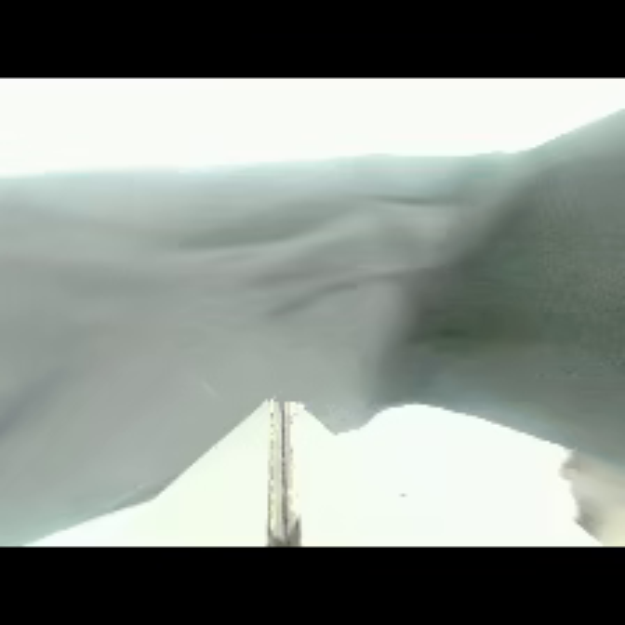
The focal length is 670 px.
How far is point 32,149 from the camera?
27.1 centimetres

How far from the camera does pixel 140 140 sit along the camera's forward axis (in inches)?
11.69

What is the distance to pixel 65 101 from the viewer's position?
0.905ft

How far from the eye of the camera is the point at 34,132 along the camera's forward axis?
270 millimetres

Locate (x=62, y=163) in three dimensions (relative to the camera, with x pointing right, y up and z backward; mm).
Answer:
(-95, 67, -278)

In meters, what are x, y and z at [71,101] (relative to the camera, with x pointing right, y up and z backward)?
(-0.091, 0.092, -0.277)

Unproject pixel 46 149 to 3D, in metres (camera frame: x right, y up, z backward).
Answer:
(-0.100, 0.071, -0.274)

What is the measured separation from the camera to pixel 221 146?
321 millimetres

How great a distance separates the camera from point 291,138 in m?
0.345

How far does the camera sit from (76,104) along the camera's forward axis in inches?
10.99

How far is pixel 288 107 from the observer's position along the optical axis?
0.344 m

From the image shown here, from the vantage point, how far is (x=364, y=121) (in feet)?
1.214
